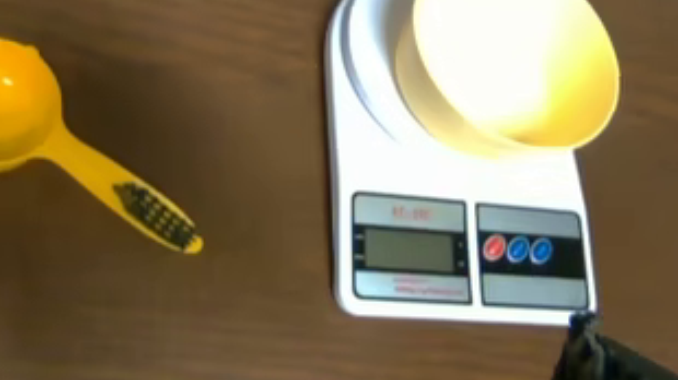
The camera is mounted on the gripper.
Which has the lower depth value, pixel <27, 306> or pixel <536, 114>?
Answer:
Pixel <27, 306>.
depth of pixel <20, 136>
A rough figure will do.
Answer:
33 cm.
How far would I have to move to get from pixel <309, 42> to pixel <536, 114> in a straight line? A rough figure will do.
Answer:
14 cm.
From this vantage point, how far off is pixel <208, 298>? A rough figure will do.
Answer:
35 cm.
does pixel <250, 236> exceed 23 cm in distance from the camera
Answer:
Yes.
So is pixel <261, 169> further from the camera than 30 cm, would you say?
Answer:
Yes.
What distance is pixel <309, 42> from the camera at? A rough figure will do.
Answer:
43 cm.
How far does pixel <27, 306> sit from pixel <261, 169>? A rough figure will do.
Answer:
14 cm.
